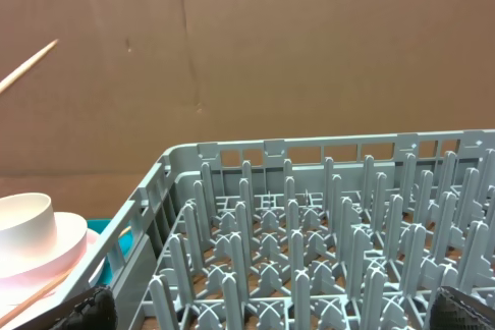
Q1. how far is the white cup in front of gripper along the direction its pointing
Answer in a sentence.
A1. It's 7.2 inches.

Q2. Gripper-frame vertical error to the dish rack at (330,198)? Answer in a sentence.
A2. Go 5.0 inches down.

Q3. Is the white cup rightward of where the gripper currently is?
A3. no

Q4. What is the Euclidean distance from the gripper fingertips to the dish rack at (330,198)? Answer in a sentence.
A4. I estimate 13.5 inches.

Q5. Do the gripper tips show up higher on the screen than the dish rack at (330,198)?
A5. No.

